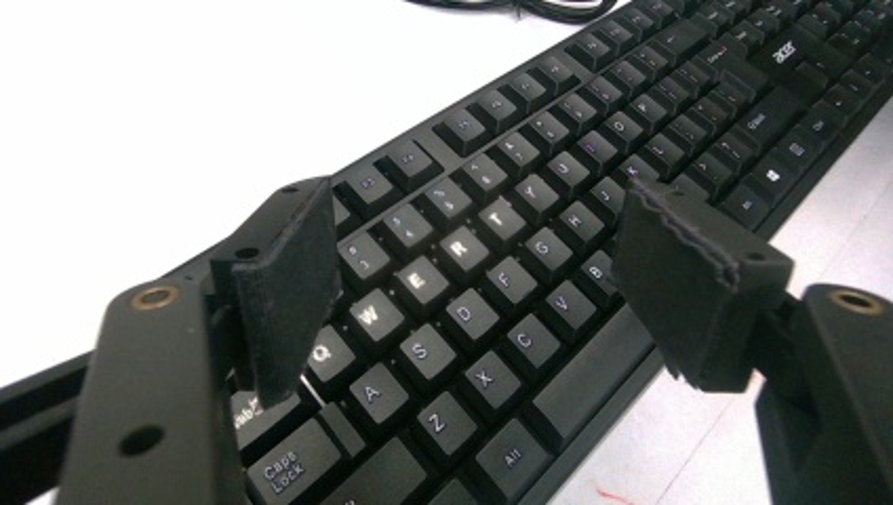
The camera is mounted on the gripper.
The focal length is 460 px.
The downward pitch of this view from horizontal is 60°.
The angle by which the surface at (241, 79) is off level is 0°.
